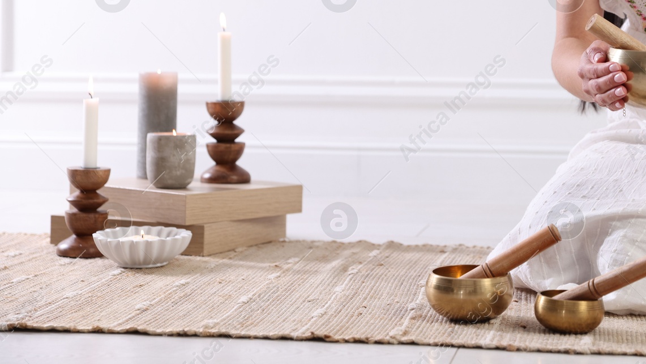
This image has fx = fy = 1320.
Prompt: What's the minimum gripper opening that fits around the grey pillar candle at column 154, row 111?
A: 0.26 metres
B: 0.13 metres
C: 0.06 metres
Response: C

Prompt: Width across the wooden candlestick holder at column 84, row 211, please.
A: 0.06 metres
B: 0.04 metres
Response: A

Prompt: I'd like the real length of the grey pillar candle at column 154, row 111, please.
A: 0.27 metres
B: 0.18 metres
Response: B

